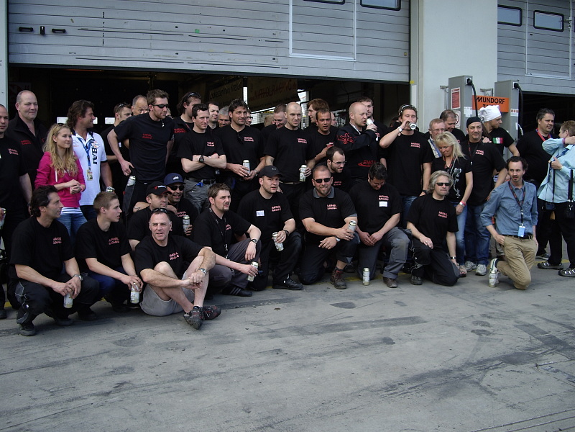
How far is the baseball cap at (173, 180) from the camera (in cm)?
578.0
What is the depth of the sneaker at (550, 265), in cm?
728.0
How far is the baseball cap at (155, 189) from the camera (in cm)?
545.0
